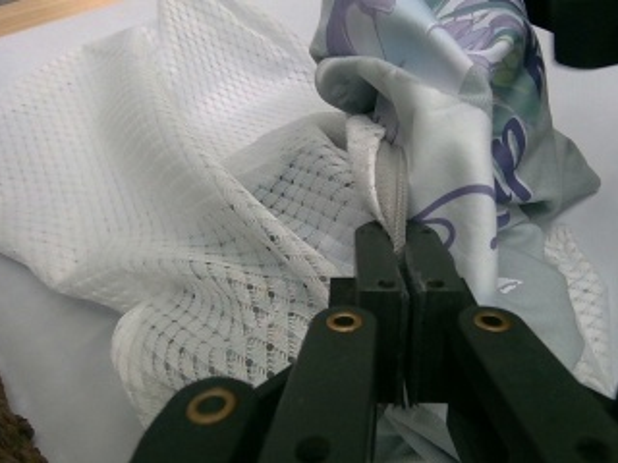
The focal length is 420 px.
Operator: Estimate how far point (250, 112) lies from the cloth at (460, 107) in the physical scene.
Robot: 7.4 inches
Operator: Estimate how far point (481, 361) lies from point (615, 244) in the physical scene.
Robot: 8.3 inches
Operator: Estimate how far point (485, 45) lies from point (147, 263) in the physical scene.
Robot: 5.5 inches
